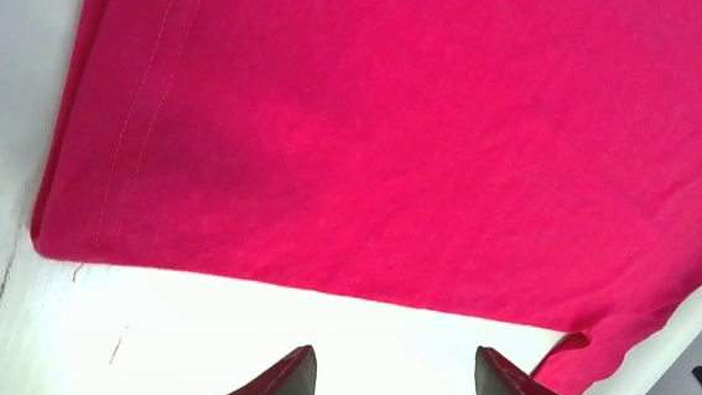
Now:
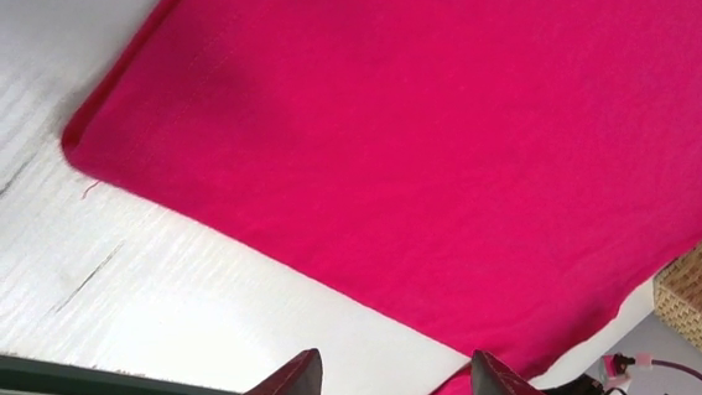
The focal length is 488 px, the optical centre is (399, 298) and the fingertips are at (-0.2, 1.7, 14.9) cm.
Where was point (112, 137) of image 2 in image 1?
[74, 216]
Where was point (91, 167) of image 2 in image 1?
[63, 251]
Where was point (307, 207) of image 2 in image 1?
[313, 227]
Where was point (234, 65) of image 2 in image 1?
[173, 108]
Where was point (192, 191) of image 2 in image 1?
[181, 245]
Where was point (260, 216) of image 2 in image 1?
[264, 249]
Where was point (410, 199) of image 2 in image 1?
[430, 188]
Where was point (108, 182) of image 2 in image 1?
[86, 261]
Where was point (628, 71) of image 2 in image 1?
out of view
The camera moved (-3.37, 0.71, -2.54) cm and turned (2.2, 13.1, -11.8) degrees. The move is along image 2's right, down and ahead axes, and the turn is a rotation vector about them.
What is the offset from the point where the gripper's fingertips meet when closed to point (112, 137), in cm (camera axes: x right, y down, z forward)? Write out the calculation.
Match in image 1: (74, 216)
Lens distortion: small
Corrected for the turn = (74, 216) rotated by (-2.2, -13.1, 11.8) degrees = (-85, 130)
Parallax in x = -85 - 112 = -197 px
Pixels from centre = -85 - 399 = -484 px
Depth = (focal length * move right - pixels from centre * move ahead) / parallax = (488 * (-3.37) - (-484) * (-2.54)) / (-197) = (-1644.56 - 1229.36) / (-197) = -2873.92 / (-197) = 14.6 cm
Right of the camera = (x - centre x) * depth / focal length = (112 - 399) * 14.6 / 488 = -8.6 cm
Down from the camera = (y - centre y) * depth / focal length = (137 - 298) * 14.6 / 488 = -4.8 cm
Offset = (right, down, depth) - fingertips = (-8.6, -4.8, 14.6) - (-0.2, 1.7, 14.9) = (-8.4, -6.5, -0.3) cm
Between the fingers? no
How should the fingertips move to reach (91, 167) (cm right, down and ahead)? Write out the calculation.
Match in image 1: (63, 251)
Lens distortion: small
Corrected for the turn = (63, 251) rotated by (-2.2, -13.1, 11.8) degrees = (-112, 167)
Parallax in x = -112 - 91 = -203 px
Pixels from centre = -112 - 399 = -511 px
Depth = (focal length * move right - pixels from centre * move ahead) / parallax = (488 * (-3.37) - (-511) * (-2.54)) / (-203) = (-1644.56 - 1297.94) / (-203) = -2942.5 / (-203) = 14.5 cm
Right of the camera ~ -9.3 cm
Down from the camera ~ -4.0 cm
Offset = (right, down, depth) - fingertips = (-9.3, -4.0, 14.5) - (-0.2, 1.7, 14.9) = (-9.1, -5.7, -0.4) cm
Between the fingers? no
